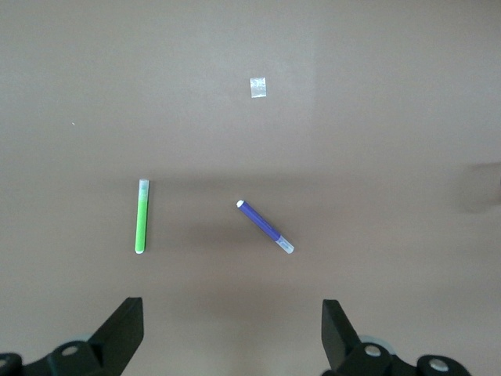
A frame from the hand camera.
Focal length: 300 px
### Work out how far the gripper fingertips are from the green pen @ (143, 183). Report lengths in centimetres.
39.5

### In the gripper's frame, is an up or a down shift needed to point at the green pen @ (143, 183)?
up

